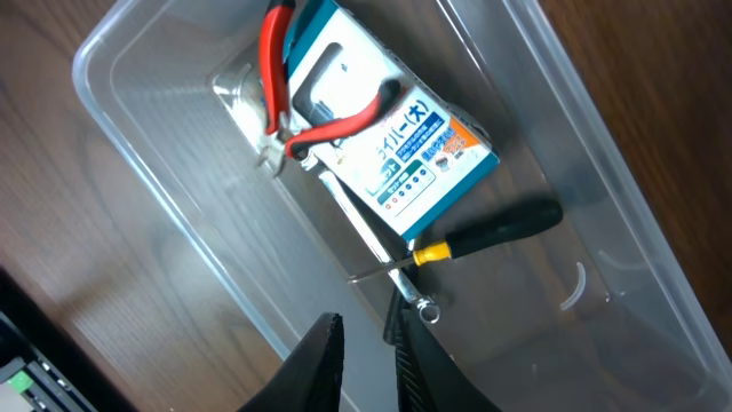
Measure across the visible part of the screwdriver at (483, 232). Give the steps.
True size ≈ 15.8 cm
Opposite edges: (349, 278), (560, 207)
Size in the image = √((560 − 349)² + (278 − 207)²) = 223 px
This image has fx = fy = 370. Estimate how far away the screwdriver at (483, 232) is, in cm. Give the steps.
Distance from the camera = focal length × true size / size in the image = 370 × 15.8 / 223 = 26.2 cm
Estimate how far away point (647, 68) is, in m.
0.224
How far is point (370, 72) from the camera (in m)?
0.207
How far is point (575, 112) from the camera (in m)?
0.150
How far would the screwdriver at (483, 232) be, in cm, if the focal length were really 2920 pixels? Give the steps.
Distance from the camera = focal length × true size / size in the image = 2920 × 15.8 / 223 = 206.9 cm
